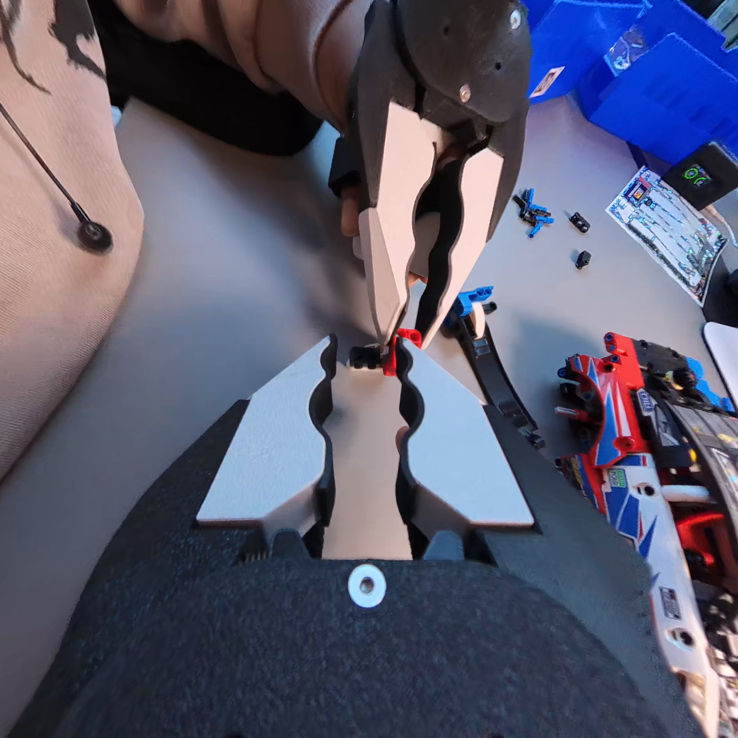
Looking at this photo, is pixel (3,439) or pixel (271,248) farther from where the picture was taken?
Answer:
pixel (271,248)
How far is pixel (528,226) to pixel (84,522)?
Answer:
approx. 383 millimetres
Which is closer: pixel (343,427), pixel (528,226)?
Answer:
pixel (343,427)
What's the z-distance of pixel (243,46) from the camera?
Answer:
approx. 185 millimetres
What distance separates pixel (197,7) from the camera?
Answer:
approx. 176 millimetres
